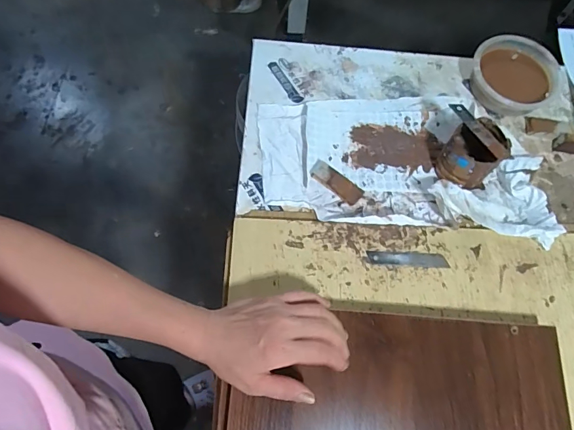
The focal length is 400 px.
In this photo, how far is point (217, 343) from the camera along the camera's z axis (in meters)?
0.376

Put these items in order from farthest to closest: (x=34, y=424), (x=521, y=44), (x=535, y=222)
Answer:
(x=521, y=44) → (x=535, y=222) → (x=34, y=424)

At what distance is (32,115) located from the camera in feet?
5.019

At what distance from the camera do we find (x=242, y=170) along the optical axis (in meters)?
0.540

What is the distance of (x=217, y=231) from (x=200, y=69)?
76.6 cm

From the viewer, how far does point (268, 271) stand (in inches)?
18.76

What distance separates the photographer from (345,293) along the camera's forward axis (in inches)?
18.67

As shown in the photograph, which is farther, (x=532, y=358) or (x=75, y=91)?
(x=75, y=91)

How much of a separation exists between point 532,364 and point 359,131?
1.155ft

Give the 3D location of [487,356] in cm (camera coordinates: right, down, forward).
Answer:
(21.4, 15.2, 42.4)

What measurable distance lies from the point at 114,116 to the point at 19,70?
0.431 metres

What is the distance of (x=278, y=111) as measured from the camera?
0.568 meters

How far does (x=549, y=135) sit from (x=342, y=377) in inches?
18.23

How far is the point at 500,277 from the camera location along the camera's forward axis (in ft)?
1.612

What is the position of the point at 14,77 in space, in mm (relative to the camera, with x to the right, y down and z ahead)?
(-1062, -534, 1544)

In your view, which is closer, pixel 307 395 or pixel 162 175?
pixel 307 395

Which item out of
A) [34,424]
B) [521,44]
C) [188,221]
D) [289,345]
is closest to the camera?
[34,424]

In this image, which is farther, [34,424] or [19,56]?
[19,56]

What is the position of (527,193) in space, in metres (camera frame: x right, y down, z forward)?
(0.321, -0.029, 0.531)

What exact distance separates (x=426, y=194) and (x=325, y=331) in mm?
258

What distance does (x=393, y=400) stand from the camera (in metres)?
0.411

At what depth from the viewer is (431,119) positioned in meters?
0.572

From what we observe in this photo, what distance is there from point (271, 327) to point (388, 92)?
40.2 cm
